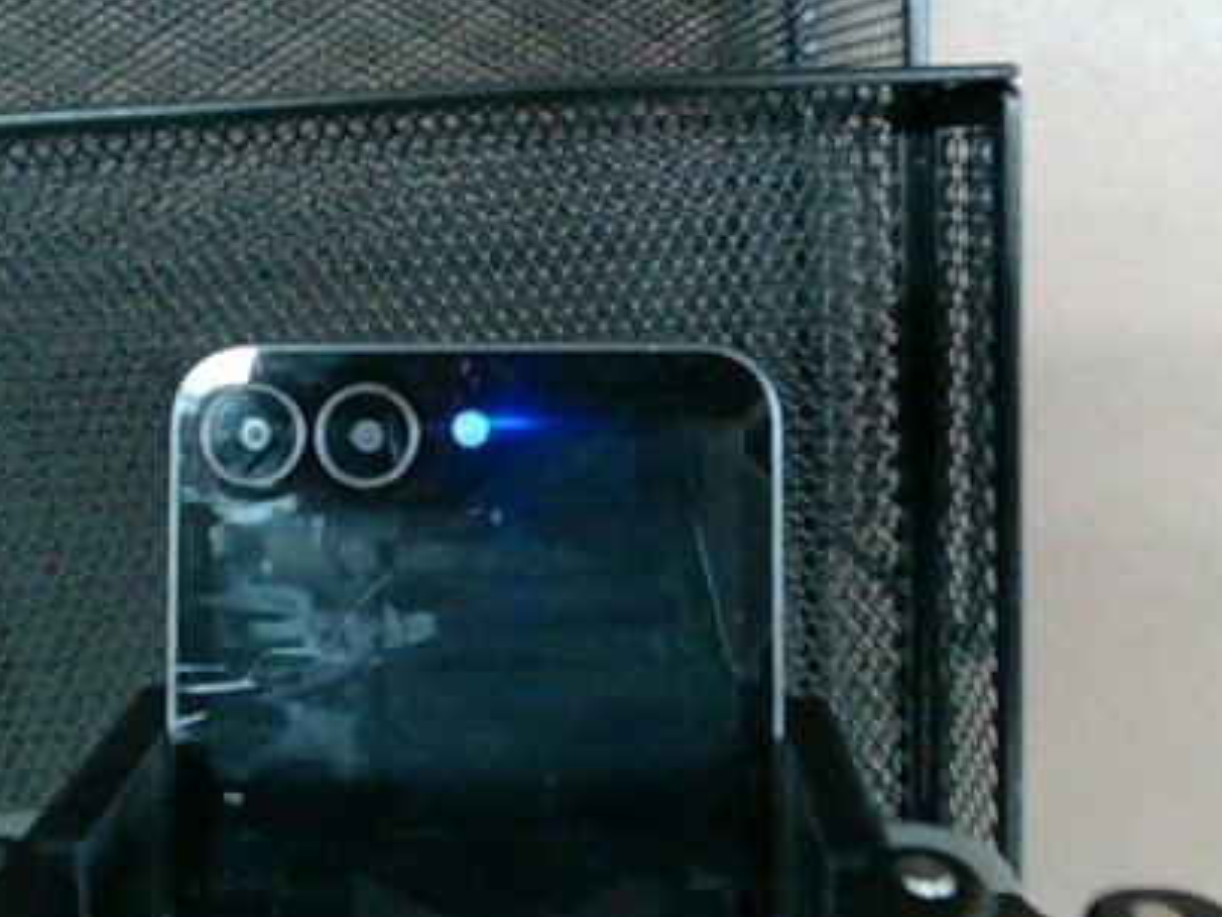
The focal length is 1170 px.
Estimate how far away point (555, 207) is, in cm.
29.2
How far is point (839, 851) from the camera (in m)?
0.118
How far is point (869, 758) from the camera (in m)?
0.209
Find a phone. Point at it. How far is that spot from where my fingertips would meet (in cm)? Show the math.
Where the fingertips would meet: pixel (493, 740), depth: about 16.4 cm
Phone: pixel (479, 658), depth: about 13.9 cm
Forward = object depth - fingertip depth = 13.9 - 16.4 = -2.5 cm
Right of the fingertips: about 0.0 cm
Down from the fingertips: about -1.9 cm
Straight-line distance = sqrt(forward^2 + right^2 + down^2) = sqrt((-2.5)^2 + 0.0^2 + (-1.9)^2) = 3.1 cm
